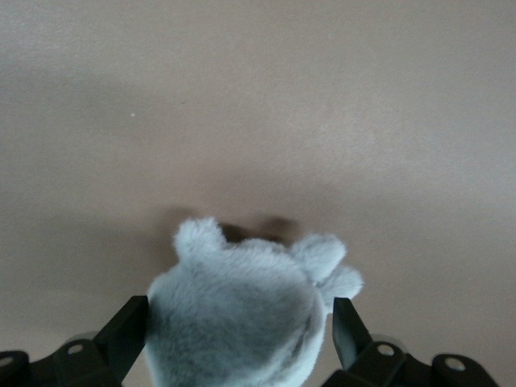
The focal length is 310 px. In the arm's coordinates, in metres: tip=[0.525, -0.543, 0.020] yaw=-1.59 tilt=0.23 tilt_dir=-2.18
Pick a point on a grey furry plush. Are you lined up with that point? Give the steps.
Grey furry plush: at (238, 314)
Spot straight below the gripper: (240, 315)
Offset right in the image ~ -0.004 m
Offset up in the image ~ 0.020 m
Image right, in the arm's axes = (cos(yaw), sin(yaw)) = (cos(-1.59), sin(-1.59)) = (-0.019, -1.000)
Image up, in the arm's axes = (-sin(yaw), cos(yaw)) = (1.000, -0.019)
Move = offset right * image right + offset up * image up = -0.004 * (-0.019, -1.000) + 0.020 * (1.000, -0.019) = (0.020, 0.004) m
Goal = tip + move = (0.525, -0.543) + (0.020, 0.004) = (0.545, -0.539) m
Length of the move = sqrt(0.020**2 + 0.004**2) = 0.02040 m
Lined up (within 0.02 m)? 0.02040 >= 0.02, so no
